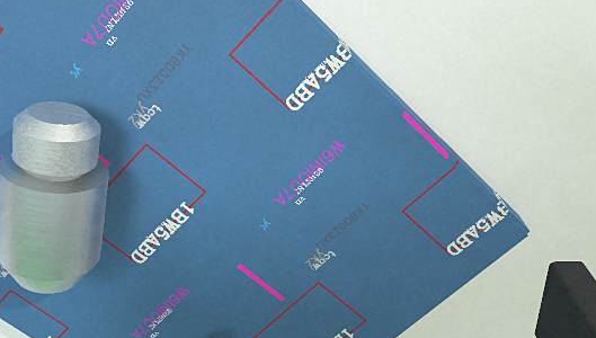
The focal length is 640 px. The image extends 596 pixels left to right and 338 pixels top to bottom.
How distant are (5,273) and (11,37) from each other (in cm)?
6.7

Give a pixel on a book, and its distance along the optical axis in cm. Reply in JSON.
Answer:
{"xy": [203, 145], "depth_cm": 16.2}

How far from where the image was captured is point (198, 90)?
0.511 ft

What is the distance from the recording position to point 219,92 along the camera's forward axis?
15.6 centimetres

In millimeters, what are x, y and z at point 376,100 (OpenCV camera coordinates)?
(19, -17, 158)

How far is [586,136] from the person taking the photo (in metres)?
0.175

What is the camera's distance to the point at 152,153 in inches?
6.40

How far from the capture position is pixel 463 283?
18.2 centimetres

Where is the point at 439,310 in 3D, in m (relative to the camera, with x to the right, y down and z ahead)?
(0.044, 0.044, 0.198)

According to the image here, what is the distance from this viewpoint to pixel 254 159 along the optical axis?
164mm

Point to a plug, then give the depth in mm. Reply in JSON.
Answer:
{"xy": [51, 197], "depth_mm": 140}

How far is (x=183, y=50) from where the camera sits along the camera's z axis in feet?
0.497

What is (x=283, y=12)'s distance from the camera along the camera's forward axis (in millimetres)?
149
